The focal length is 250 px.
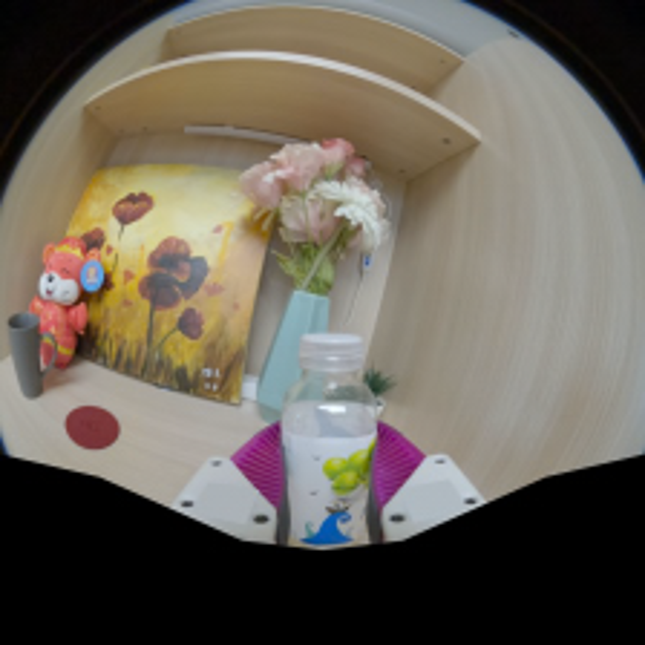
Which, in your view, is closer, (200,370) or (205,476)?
(205,476)

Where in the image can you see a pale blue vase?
(295, 349)

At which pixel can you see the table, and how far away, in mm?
(174, 433), 256 mm

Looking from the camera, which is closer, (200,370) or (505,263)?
(505,263)

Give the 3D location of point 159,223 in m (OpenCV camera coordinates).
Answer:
(-0.285, -0.172, 0.346)

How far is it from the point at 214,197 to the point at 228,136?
16.6cm

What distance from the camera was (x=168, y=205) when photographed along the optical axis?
349mm

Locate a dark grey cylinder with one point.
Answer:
(24, 352)

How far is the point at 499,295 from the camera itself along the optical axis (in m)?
0.220

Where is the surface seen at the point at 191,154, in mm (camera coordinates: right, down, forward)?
(-276, -351, 382)

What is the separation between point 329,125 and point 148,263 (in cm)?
38.8

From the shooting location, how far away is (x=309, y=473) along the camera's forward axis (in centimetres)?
10.7

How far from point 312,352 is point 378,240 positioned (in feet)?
0.722

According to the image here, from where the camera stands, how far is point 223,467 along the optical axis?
0.294 ft

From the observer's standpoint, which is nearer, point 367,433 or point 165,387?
point 367,433

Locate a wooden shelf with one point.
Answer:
(289, 93)

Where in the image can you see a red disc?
(93, 427)

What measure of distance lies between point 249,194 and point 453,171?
1.060ft

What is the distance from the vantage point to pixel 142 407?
0.900 ft

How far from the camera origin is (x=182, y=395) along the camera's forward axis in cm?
35.3

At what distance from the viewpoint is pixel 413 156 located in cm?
36.6

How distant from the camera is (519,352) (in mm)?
182
